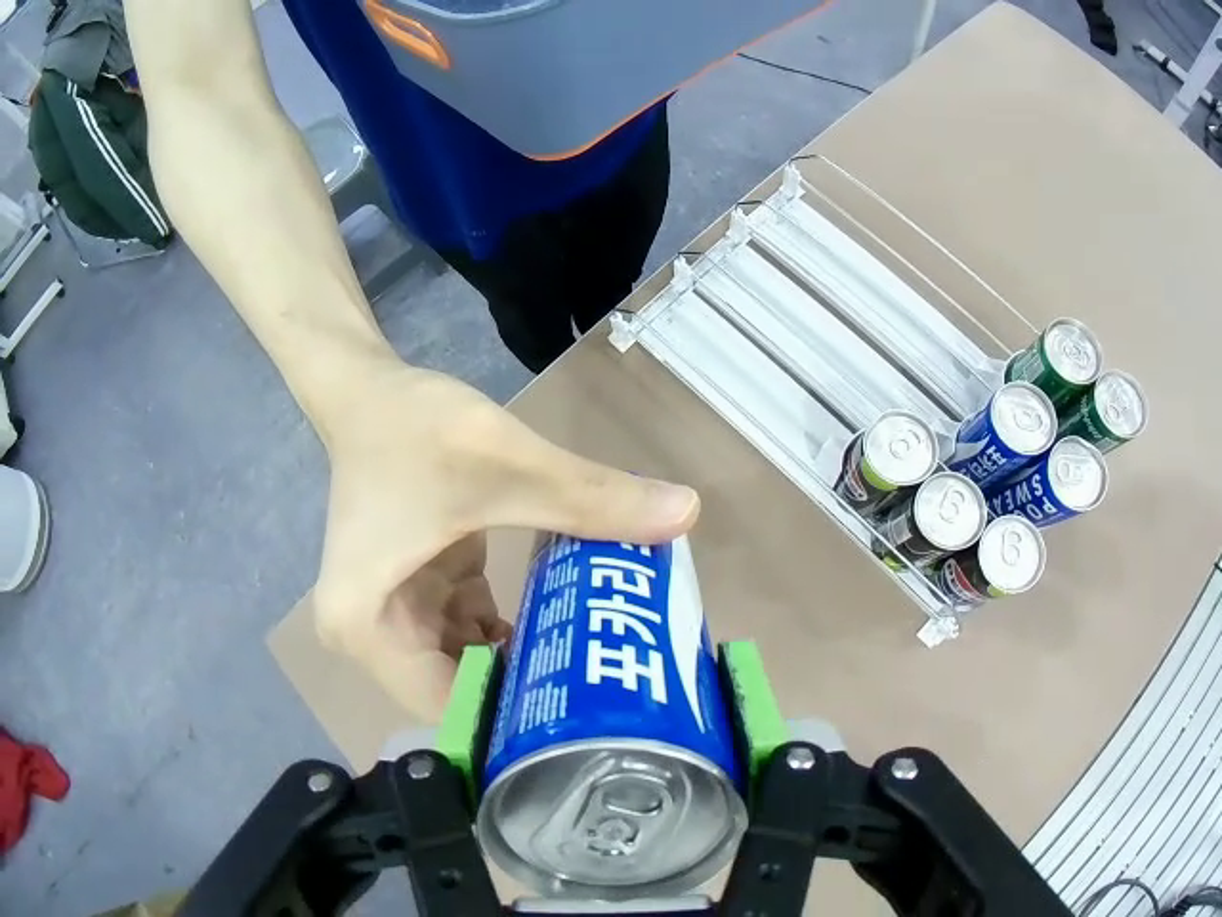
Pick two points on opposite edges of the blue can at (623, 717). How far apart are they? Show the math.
True size ≈ 4.2 cm
Endpoints: (496, 714), (727, 721)
Size in pixels = √((727 - 496)² + (721 - 714)²) = 231 px
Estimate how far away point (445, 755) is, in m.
0.105
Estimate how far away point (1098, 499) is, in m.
0.379
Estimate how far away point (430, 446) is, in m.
0.197
